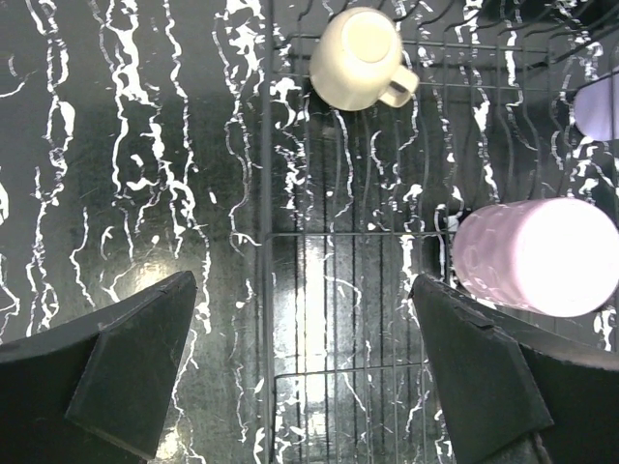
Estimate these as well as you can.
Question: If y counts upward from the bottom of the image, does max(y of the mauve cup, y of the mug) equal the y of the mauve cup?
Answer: no

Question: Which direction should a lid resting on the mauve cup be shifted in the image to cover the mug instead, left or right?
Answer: left

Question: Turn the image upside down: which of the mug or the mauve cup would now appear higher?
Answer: the mauve cup

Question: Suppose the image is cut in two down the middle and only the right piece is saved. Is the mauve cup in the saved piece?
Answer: yes

